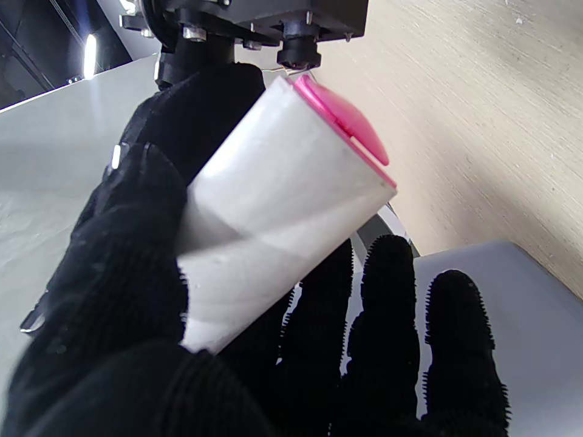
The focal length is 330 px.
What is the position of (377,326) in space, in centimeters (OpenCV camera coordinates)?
(3.2, 4.1, 12.5)

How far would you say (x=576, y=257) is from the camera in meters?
0.235

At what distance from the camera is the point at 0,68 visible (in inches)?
133.84

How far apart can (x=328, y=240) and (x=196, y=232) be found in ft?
0.135

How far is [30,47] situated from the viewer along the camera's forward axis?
385.0cm

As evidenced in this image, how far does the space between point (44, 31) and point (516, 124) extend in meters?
5.566

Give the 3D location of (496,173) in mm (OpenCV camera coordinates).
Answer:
(175, -38, 289)

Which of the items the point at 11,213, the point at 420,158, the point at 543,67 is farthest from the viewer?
the point at 11,213

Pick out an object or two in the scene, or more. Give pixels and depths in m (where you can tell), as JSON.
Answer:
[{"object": "pink end cap", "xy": [346, 124]}, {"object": "white cylinder", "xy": [276, 206], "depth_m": 0.099}]

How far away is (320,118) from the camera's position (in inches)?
3.61

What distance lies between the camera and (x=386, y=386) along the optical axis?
112mm

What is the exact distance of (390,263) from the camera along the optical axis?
0.450ft

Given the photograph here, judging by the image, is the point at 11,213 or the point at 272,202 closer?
the point at 272,202

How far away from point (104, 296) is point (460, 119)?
33.5 centimetres

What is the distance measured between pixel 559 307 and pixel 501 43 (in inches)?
7.55

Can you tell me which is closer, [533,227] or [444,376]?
[444,376]

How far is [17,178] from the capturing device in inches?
31.81

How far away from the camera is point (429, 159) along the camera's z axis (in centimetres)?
39.1
